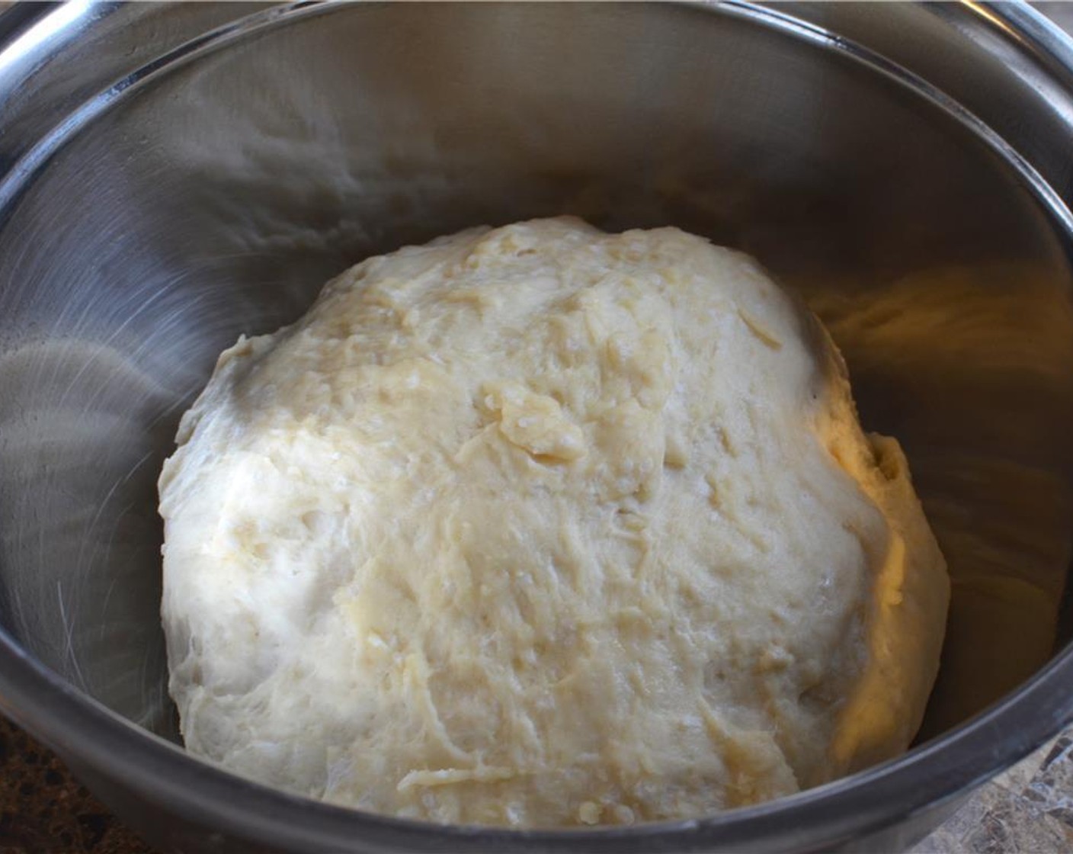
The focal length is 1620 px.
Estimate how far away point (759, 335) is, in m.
0.43
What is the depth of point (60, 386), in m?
0.43
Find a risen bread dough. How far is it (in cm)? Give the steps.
Position in the image: (546, 540)
Edges: (165, 530), (938, 551)
Apparent size = sqrt((938 - 165)^2 + (551 - 530)^2) = 773 px
True size: about 19.0 cm
Depth = focal length * true size / apparent size = 1620 * 19.0 / 773 = 39.8 cm
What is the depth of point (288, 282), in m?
0.50
